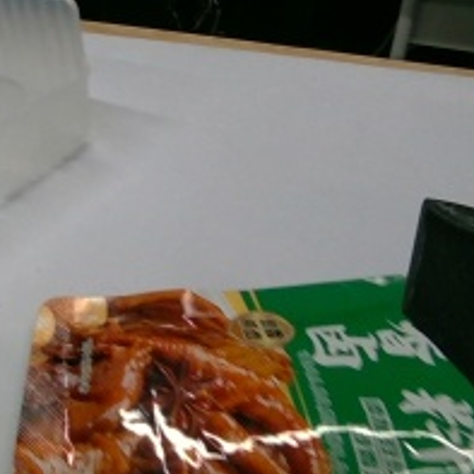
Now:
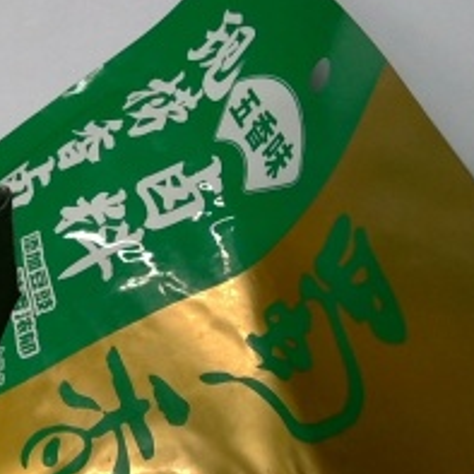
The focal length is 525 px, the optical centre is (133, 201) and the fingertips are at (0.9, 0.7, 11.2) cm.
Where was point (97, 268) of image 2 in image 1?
[456, 467]
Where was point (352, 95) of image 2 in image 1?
out of view
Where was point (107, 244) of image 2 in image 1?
[462, 447]
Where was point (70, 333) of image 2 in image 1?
out of view
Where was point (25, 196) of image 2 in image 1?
[352, 359]
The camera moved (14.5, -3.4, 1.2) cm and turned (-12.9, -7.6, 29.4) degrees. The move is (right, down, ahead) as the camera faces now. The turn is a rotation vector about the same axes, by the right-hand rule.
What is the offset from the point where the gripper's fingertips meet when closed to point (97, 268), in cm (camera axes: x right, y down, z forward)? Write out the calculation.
Same point in image 1: (456, 467)
Lens distortion: small
Corrected for the turn = (456, 467) rotated by (12.9, 7.6, -29.4) degrees = (607, 142)
Shift in x = 607 - 97 = 510 px
Pixels from centre = 607 - 133 = 474 px
Depth = (focal length · move right - pixels from centre · move ahead) / shift = (525 · 14.5 - 474 · 1.2) / 510 = (7612.5 - 568.8) / 510 = 7043.7 / 510 = 13.8 cm
Right of the camera = (x - centre x) · depth / focal length = (97 - 133) · 13.8 / 525 = -0.9 cm
Down from the camera = (y - centre y) · depth / focal length = (268 - 201) · 13.8 / 525 = 1.8 cm
Offset = (right, down, depth) - fingertips = (-0.9, 1.8, 13.8) - (0.9, 0.7, 11.2) = (-1.8, 1.1, 2.6) cm
Between the fingers? no
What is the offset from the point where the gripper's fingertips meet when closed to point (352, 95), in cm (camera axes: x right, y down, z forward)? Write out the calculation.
Same point in image 1: out of view, so can't triangulate
Depth by eye ≈ 12.4 cm
Right of the camera = (x - centre x) · depth / focal length = (352 - 133) · 12.4 / 525 = 5.2 cm
Down from the camera = (y - centre y) · depth / focal length = (95 - 201) · 12.4 / 525 = -2.5 cm
Offset = (right, down, depth) - fingertips = (5.2, -2.5, 12.4) - (0.9, 0.7, 11.2) = (4.3, -3.2, 1.2) cm
Between the fingers? no
